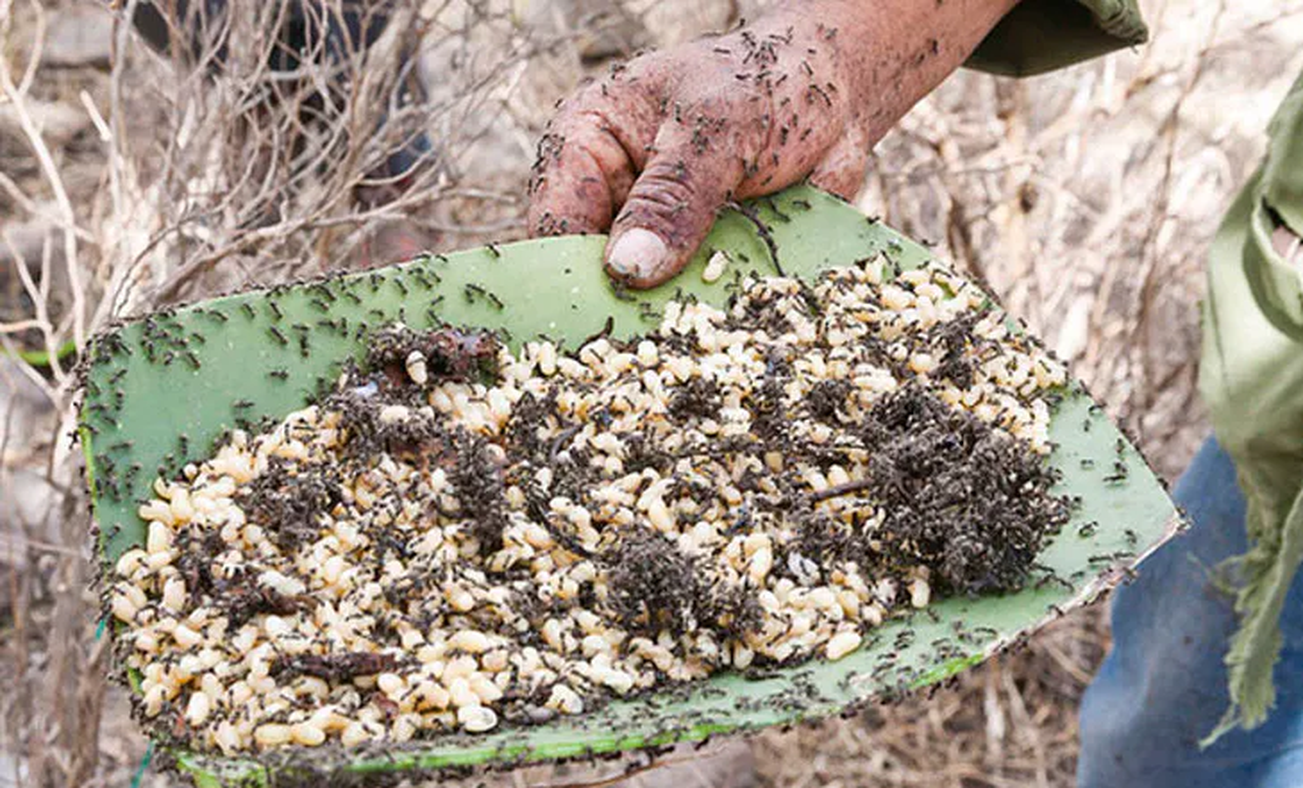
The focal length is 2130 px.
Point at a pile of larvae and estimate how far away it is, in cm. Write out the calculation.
Pixel: (594, 515)
Edge pixels: (122, 629), (1051, 401)
Span in the image = √((1051 - 122)² + (629 - 401)²) = 957 px
Actual span ≈ 29.3 cm
Depth = focal length · actual span / span in the image = 2130 · 29.3 / 957 = 65.2 cm
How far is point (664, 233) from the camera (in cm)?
73.9
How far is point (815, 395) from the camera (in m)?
0.70
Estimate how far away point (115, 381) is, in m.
0.65
